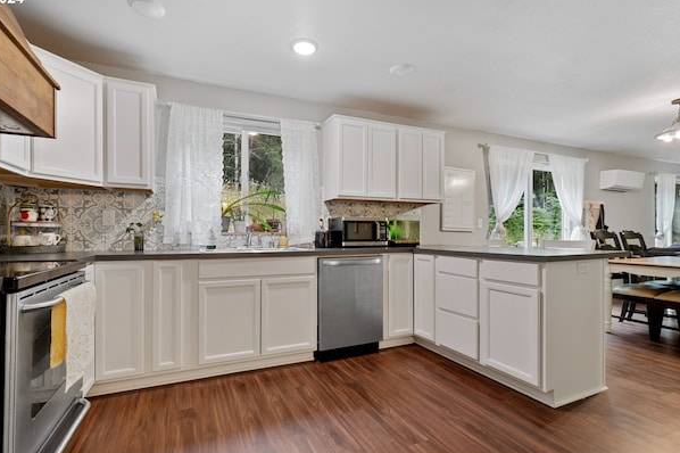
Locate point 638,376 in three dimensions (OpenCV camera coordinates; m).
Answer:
(2.23, 1.12, 2.52)

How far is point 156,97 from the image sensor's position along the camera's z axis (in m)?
2.70

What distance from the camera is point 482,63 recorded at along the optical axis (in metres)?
2.72

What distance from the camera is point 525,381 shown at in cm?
212

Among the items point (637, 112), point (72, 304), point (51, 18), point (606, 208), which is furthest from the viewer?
point (606, 208)

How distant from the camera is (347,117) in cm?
323

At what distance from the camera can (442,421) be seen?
6.20 feet

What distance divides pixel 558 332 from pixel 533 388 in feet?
1.36

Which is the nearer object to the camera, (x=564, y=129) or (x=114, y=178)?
(x=114, y=178)

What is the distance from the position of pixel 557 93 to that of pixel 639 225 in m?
4.37

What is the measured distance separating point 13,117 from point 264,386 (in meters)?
2.02

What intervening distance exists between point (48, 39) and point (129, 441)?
2.66 m

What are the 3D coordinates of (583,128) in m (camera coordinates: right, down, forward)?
(3.15, -1.27, 4.39)

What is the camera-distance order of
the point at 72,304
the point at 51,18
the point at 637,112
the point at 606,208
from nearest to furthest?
1. the point at 72,304
2. the point at 51,18
3. the point at 637,112
4. the point at 606,208

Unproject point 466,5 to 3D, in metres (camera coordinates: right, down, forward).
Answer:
(0.75, -1.31, 2.01)

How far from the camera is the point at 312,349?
2731mm

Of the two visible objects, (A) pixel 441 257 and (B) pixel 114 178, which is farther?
(A) pixel 441 257

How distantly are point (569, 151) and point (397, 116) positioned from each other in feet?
10.6

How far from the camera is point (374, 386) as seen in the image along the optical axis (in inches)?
91.5

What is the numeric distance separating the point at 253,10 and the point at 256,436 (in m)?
2.45

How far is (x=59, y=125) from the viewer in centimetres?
213

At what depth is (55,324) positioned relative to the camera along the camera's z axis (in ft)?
4.52
